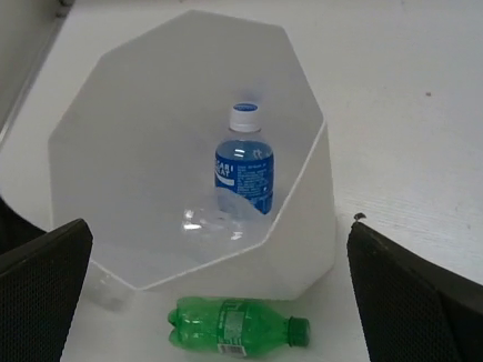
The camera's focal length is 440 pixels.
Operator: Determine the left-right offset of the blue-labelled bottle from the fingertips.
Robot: Right by 0.013 m
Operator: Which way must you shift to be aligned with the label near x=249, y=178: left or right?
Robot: Right
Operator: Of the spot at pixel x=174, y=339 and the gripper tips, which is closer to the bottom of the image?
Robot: The spot at pixel x=174, y=339
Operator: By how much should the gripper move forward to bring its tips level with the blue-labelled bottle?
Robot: 0.213 m
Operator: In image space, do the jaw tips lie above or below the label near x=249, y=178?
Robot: Below
